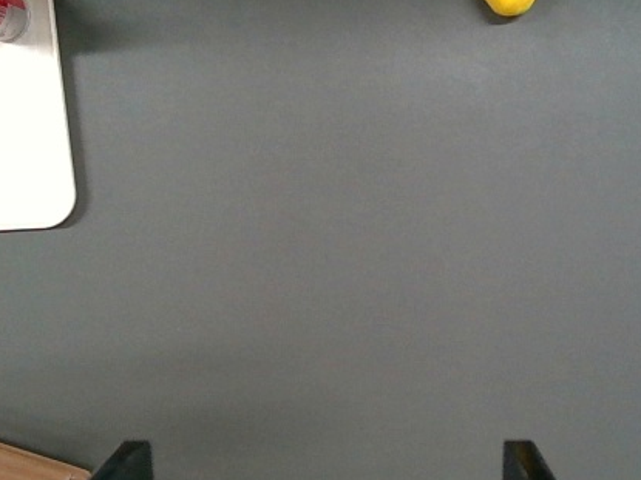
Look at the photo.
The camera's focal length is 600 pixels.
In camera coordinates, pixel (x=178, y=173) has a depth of 0.609 metres.
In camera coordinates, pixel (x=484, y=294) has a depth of 0.609 metres.
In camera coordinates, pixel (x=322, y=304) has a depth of 0.619 metres.
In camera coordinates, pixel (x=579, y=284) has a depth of 0.603 metres.
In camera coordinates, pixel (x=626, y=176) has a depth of 0.587 metres.
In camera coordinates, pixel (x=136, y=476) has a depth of 0.133 metres.
